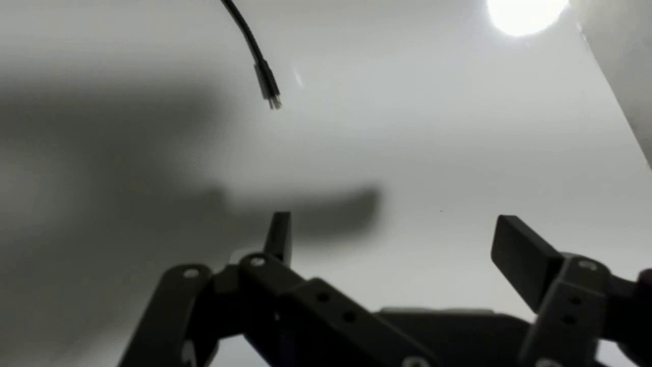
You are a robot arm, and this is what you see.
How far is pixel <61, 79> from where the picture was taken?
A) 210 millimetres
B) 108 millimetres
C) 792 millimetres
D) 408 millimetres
A) 210 millimetres
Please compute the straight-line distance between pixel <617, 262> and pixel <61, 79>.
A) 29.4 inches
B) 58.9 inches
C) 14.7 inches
C) 14.7 inches
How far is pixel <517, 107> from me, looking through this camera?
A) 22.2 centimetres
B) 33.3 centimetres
A) 22.2 centimetres
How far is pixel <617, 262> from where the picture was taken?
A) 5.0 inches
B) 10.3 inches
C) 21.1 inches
B) 10.3 inches
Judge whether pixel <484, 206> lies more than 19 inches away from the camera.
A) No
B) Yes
A) No
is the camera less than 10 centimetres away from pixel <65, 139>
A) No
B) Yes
A) No
